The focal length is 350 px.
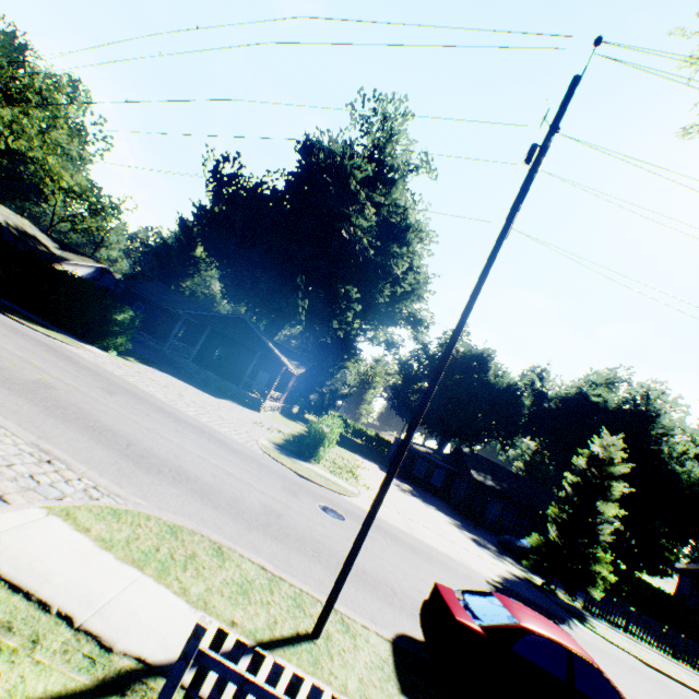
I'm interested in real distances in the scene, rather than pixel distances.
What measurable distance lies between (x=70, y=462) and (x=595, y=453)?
22.6 meters

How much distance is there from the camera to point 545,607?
14.8m

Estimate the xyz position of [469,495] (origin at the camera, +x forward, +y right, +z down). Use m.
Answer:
(30.55, 10.45, 12.74)

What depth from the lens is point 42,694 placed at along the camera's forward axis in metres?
3.20

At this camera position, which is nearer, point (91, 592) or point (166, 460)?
point (91, 592)

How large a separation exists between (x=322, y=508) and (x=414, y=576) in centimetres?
376

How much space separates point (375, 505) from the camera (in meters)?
5.94

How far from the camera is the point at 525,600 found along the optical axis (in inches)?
568

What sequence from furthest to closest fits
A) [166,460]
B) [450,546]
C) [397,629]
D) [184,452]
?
[450,546] > [184,452] > [166,460] > [397,629]

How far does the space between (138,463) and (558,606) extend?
742 inches

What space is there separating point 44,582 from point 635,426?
45.8 metres

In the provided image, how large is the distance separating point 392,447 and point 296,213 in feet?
108

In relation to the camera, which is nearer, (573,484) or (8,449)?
(8,449)

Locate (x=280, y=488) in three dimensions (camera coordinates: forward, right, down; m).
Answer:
(12.48, -2.48, 4.97)

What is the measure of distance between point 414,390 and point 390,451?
13601 mm

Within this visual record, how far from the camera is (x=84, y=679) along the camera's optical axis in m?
3.46

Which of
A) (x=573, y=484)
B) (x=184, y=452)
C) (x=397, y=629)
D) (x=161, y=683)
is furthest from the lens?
(x=573, y=484)

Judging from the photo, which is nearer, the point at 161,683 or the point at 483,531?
the point at 161,683

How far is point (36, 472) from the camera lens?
6258mm

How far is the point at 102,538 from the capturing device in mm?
5367

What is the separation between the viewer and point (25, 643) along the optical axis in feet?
11.5

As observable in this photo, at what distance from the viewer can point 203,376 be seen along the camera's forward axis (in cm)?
2933

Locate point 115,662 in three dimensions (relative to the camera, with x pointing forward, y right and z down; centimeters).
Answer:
(369, -247, 330)
